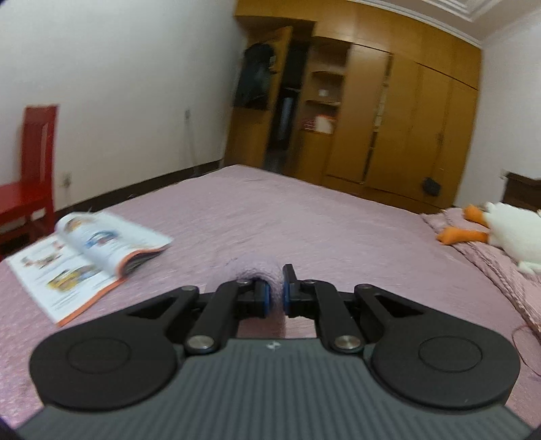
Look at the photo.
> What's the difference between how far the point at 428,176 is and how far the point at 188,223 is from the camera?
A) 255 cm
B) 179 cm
B) 179 cm
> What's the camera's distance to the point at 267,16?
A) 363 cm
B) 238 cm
B) 238 cm
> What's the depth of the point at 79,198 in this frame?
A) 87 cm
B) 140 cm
B) 140 cm
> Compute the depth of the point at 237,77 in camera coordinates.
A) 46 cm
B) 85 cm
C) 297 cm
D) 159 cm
C) 297 cm
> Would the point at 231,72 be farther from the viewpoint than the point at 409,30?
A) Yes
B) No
A) Yes
